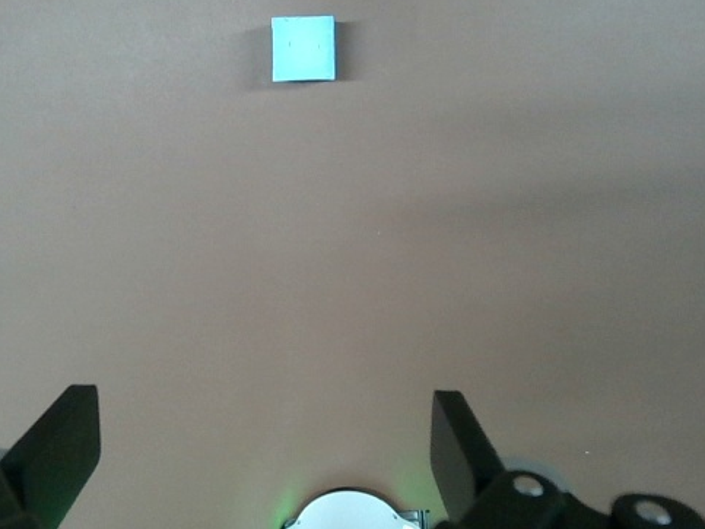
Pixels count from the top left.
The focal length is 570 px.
**Question:** Does the blue block have a width larger than 2.4 cm? Return a boolean.
**Answer:** true

**Question:** How far does the camera sit from the blue block? Answer in cm.
**Answer:** 53.7 cm

